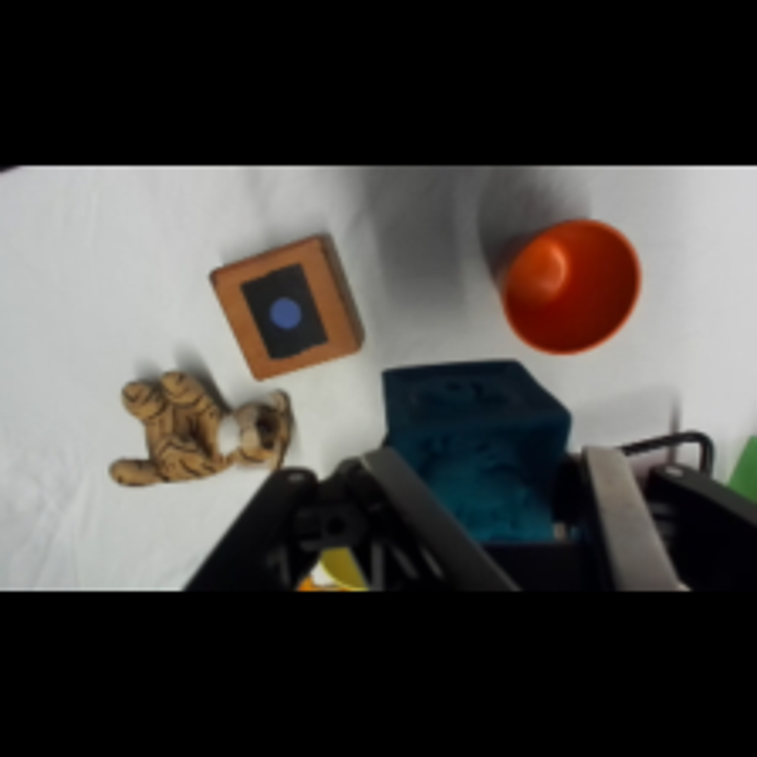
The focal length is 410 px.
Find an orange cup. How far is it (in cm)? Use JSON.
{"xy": [569, 285], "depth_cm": 29.8}
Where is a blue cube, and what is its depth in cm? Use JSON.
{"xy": [474, 437], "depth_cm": 12.1}
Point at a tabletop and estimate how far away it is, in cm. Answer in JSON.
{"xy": [103, 272], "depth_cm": 32.6}
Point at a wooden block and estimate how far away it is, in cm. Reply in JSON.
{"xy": [285, 305], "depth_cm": 29.0}
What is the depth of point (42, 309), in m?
0.340
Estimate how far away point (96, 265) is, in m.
0.325
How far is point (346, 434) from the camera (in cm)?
36.4
